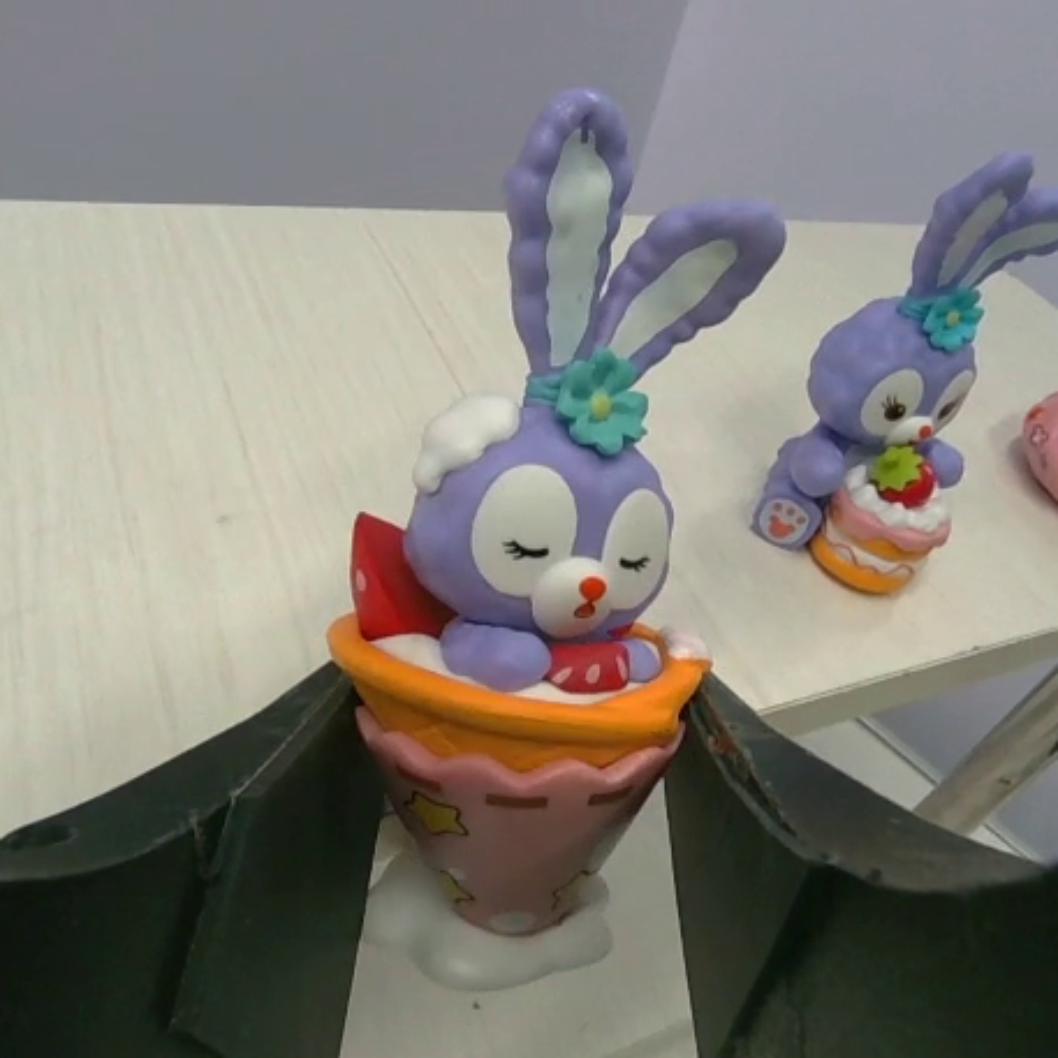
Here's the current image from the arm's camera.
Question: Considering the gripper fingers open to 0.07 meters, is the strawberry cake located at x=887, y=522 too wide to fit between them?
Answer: No

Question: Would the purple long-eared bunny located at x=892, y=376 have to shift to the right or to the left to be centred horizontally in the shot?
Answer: left

